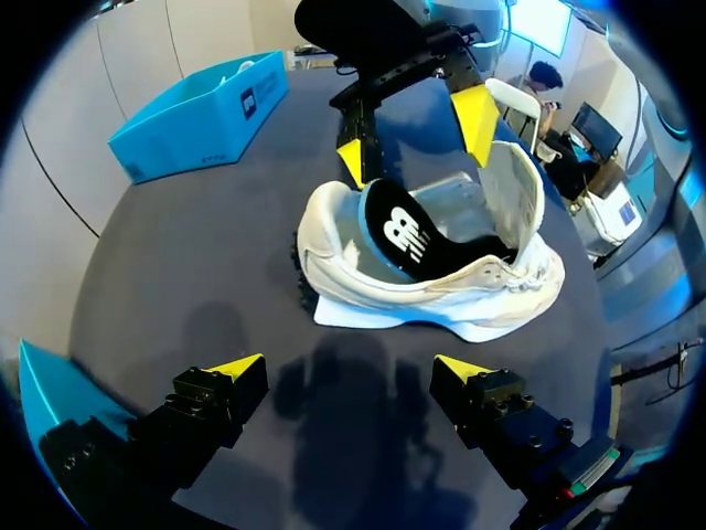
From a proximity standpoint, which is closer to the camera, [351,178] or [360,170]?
[360,170]

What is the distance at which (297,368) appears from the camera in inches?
7.67

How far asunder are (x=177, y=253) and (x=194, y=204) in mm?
87

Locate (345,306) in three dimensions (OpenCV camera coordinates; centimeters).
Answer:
(-0.4, 2.9, 18.7)

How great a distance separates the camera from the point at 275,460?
0.151 metres

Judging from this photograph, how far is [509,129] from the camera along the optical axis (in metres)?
0.445

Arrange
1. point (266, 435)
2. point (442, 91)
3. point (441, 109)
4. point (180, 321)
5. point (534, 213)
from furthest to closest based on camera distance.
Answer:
1. point (442, 91)
2. point (441, 109)
3. point (180, 321)
4. point (266, 435)
5. point (534, 213)

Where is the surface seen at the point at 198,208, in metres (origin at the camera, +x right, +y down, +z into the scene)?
(-0.227, -0.093, 0.284)

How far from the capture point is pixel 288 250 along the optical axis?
25.1cm

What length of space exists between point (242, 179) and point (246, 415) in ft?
1.086

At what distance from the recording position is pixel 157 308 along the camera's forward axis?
21.2 centimetres

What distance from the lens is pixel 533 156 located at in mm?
391

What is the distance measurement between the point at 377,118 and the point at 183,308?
46.7 centimetres

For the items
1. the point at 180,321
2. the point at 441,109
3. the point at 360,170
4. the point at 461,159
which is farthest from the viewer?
the point at 441,109

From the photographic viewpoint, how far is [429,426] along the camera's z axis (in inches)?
6.66

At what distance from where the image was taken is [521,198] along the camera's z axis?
107 millimetres

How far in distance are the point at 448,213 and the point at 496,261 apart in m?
0.074

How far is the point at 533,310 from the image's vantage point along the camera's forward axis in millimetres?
175

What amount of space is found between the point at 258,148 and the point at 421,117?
0.348 m

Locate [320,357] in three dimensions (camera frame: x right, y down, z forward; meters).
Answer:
(-0.027, 0.078, 0.200)

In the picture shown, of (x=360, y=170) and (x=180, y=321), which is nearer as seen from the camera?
(x=360, y=170)

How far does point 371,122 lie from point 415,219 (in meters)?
0.082

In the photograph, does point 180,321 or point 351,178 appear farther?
point 351,178
